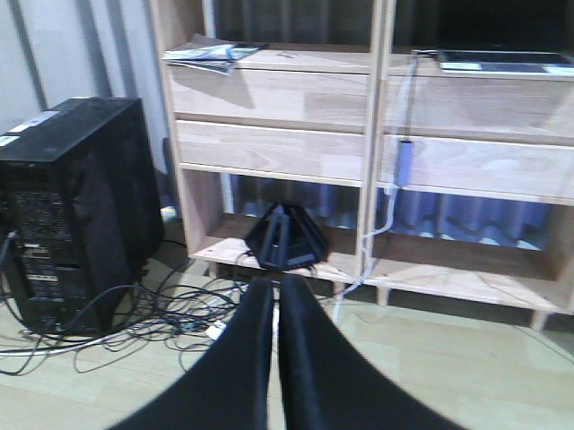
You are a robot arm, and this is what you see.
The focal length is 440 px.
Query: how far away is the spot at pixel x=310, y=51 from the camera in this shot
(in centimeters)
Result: 127.9 cm
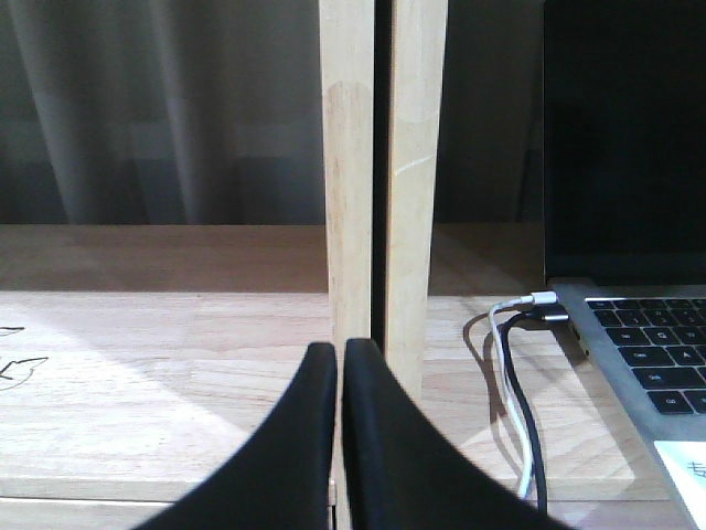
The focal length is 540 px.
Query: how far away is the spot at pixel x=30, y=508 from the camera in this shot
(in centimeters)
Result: 29.5 cm
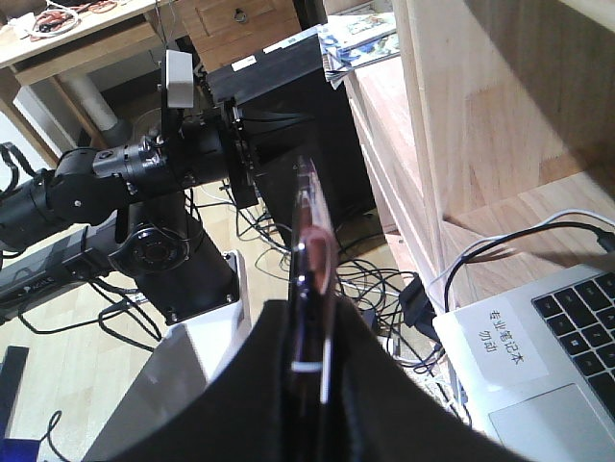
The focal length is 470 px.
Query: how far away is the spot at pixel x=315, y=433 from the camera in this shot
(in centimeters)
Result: 8.8 cm
